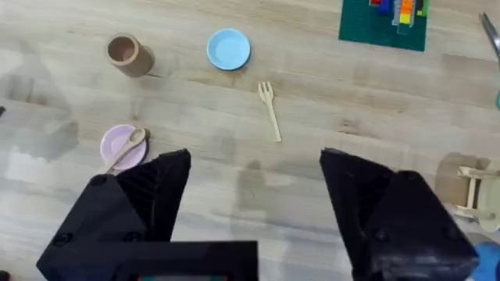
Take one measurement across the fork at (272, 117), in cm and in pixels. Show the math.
True size: about 11.1 cm
Opposite edges: (263, 82), (278, 141)
Size in pixels = sqrt((278 - 263)^2 + (141 - 82)^2) = 61 px
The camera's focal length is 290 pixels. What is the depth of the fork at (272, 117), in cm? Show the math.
Distance = focal length * true size / size in pixels = 290 * 11.1 / 61 = 52.8 cm
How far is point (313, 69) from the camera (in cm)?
52.8
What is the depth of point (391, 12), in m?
0.54
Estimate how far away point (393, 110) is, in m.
0.52
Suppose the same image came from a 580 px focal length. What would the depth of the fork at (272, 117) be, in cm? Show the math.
Distance = focal length * true size / size in pixels = 580 * 11.1 / 61 = 105.5 cm
